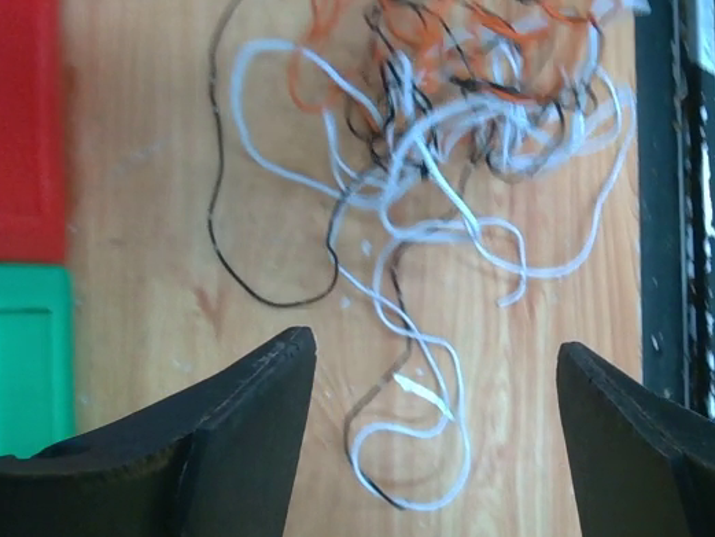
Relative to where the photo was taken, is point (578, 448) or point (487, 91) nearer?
point (578, 448)

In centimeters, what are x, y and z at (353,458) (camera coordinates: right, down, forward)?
(-0.1, 8.3, 26.1)

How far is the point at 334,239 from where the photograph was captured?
268 millimetres

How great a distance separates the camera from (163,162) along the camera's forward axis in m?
0.263

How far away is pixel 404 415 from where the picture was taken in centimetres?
26.5

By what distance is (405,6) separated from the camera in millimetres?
279

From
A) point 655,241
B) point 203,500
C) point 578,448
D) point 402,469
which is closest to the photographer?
point 203,500

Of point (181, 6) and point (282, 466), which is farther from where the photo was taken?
point (181, 6)

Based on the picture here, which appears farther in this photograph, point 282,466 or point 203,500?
point 282,466

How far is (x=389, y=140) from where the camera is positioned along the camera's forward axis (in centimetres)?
27.3

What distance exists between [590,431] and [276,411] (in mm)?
62

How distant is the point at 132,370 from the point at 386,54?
17.7cm

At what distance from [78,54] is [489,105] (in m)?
0.179

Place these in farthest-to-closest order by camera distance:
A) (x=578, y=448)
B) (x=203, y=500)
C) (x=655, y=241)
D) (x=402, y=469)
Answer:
(x=655, y=241)
(x=402, y=469)
(x=578, y=448)
(x=203, y=500)

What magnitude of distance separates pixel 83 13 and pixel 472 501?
0.889ft

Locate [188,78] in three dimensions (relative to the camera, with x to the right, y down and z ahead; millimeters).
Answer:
(-71, -81, 267)

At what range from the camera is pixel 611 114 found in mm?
286

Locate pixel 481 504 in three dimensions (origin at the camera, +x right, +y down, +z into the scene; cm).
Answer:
(5.7, 10.8, 26.5)

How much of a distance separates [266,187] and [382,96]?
0.067 m

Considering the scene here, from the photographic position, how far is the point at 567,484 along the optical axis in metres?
0.270

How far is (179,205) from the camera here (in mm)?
263

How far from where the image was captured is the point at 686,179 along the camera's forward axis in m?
0.293
